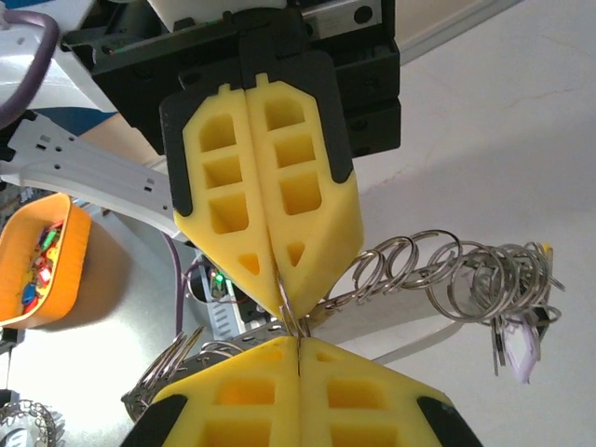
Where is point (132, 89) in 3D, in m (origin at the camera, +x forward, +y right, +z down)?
(0.120, -0.054, -0.044)

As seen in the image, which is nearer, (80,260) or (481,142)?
(481,142)

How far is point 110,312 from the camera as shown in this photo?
1.994ft

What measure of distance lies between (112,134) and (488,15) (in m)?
0.716

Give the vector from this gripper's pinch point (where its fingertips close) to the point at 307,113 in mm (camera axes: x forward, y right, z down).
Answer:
(3, 2, -63)

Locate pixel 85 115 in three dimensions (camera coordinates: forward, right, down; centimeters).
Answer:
(63.2, -36.7, -18.9)

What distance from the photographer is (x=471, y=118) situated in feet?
1.781

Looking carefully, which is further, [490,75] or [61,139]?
[490,75]

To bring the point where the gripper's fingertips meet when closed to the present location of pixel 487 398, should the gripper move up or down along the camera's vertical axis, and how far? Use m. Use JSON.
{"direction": "down", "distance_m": 0.150}

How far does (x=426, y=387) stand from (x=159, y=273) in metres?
0.600

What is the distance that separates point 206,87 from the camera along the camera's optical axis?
106mm

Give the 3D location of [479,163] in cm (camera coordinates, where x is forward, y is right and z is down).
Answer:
(50.6, 25.4, -8.3)

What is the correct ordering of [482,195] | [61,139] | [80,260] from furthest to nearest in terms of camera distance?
1. [80,260]
2. [482,195]
3. [61,139]

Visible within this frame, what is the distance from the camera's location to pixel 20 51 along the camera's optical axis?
0.724ft

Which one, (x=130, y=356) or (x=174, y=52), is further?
(x=130, y=356)

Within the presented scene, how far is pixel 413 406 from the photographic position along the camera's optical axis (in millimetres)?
61

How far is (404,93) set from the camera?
60.9cm

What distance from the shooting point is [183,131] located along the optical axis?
4.04 inches

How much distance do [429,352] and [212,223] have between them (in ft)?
1.300

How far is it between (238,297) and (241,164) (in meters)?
0.456

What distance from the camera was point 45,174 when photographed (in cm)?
34.4

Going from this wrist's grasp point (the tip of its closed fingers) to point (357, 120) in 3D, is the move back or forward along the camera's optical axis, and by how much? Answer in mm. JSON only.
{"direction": "forward", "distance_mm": 47}

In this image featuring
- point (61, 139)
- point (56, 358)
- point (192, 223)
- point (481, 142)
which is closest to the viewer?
point (192, 223)

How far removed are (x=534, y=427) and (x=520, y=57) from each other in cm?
51.7

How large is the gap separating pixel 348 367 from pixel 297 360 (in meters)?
0.011

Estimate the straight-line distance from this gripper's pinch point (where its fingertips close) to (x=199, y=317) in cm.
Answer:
48.8

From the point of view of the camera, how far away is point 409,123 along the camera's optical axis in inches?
22.72
